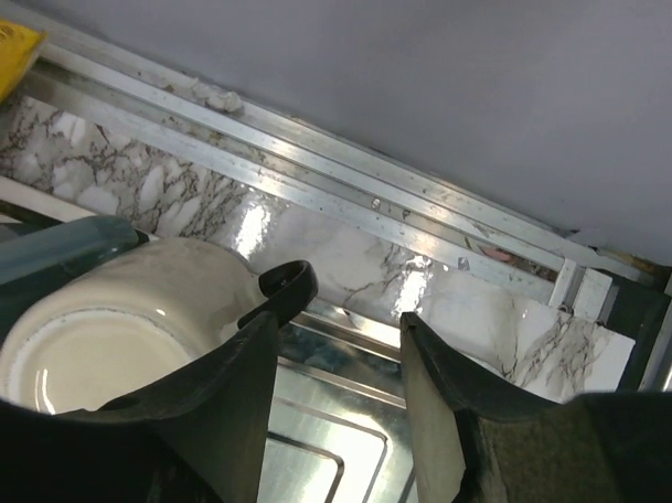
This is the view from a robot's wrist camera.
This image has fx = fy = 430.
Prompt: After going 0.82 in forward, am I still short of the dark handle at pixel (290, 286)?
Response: yes

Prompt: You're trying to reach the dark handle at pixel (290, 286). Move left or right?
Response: left

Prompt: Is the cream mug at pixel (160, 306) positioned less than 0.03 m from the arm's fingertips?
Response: no

